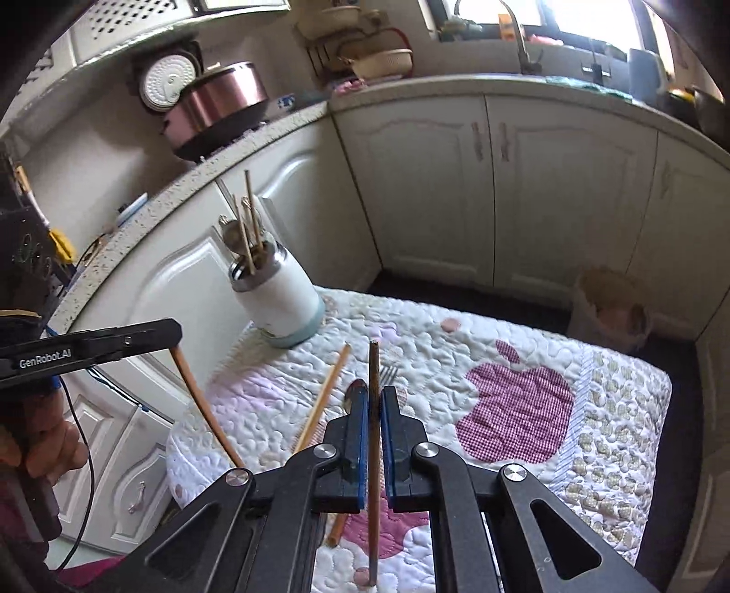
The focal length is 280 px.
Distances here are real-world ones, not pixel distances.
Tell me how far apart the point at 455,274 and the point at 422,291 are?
0.150m

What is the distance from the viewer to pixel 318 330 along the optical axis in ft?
1.322

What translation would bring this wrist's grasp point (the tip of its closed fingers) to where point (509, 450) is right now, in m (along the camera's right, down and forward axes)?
(0.137, 0.086, 0.100)

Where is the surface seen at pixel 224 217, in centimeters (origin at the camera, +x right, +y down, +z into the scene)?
(-30.6, -23.0, 52.0)

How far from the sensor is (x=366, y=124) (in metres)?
0.673

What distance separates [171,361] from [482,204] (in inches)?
35.18

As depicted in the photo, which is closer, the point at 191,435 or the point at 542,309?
the point at 191,435

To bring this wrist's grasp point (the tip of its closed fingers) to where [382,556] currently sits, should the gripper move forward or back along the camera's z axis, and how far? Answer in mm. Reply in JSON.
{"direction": "forward", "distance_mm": 67}

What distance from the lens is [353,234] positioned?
3.110ft

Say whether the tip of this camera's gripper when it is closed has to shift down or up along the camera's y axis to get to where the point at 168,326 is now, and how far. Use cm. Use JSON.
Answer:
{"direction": "up", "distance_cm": 3.5}

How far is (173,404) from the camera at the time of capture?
501mm

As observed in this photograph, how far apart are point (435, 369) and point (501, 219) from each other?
0.631 meters

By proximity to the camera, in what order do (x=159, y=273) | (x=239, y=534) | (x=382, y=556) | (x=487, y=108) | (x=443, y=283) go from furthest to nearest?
(x=443, y=283)
(x=487, y=108)
(x=159, y=273)
(x=382, y=556)
(x=239, y=534)

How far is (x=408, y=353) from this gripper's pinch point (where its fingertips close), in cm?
21.2

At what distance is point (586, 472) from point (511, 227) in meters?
0.728

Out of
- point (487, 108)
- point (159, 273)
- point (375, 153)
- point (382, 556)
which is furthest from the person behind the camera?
point (375, 153)

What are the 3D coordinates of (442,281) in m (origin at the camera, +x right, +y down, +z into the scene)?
(0.293, -0.167, 1.068)

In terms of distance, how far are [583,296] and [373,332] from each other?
23.43 inches

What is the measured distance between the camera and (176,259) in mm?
457

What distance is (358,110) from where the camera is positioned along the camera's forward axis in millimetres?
639

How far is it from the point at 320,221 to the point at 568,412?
0.769 meters

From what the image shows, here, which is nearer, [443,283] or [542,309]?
[542,309]

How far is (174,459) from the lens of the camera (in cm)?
31.4

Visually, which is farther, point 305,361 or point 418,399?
point 305,361

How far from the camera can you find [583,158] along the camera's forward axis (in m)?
0.442

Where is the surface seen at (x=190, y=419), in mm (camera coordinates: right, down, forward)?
(-270, 146, 353)

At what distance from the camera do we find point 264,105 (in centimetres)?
54.1
